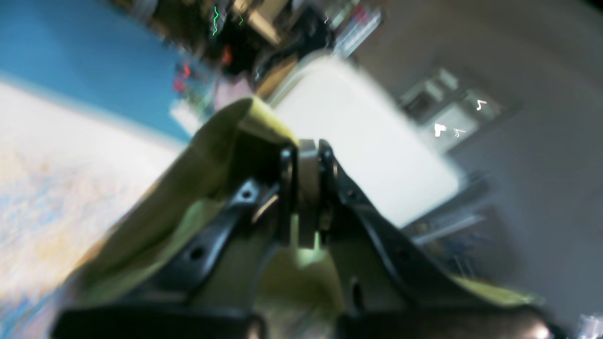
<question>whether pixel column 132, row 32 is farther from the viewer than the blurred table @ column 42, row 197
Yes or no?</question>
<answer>yes</answer>
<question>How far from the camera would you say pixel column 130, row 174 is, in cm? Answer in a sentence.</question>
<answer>Pixel column 130, row 174 is at a depth of 51.0 cm.</answer>
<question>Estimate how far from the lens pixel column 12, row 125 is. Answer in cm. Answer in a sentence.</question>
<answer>Seen from the camera, pixel column 12, row 125 lies at a depth of 41.5 cm.</answer>
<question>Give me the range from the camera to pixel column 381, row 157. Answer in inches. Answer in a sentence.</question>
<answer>Measured from the camera, pixel column 381, row 157 is 24.8 in away.</answer>
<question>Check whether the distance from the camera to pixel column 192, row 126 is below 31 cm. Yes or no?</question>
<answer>no</answer>
